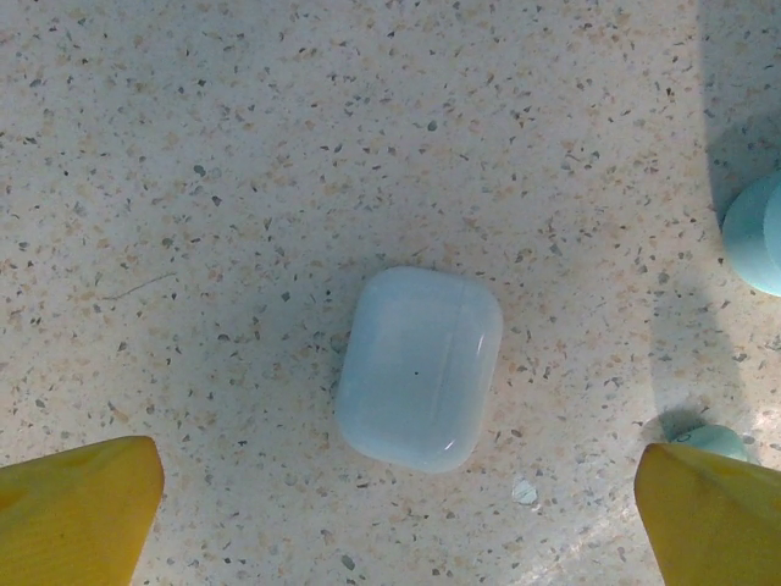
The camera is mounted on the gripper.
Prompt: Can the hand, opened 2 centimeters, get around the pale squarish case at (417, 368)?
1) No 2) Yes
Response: 1)

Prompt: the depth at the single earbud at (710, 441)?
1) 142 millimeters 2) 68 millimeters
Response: 1)

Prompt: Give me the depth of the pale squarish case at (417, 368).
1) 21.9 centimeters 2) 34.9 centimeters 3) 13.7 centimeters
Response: 3)

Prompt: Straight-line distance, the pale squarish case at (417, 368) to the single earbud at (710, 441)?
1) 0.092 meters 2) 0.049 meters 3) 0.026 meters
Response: 1)

